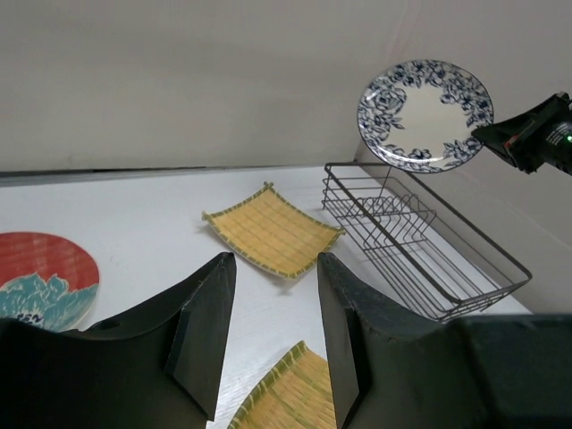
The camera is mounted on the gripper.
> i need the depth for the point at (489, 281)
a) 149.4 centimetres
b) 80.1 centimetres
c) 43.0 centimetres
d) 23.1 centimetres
b
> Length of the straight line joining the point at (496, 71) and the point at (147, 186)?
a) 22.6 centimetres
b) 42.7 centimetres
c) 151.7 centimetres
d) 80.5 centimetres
d
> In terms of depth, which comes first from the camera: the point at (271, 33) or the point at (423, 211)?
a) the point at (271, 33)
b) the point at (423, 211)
a
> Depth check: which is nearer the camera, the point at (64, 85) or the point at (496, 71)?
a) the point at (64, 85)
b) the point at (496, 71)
a
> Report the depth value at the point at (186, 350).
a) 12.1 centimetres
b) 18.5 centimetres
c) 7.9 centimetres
c
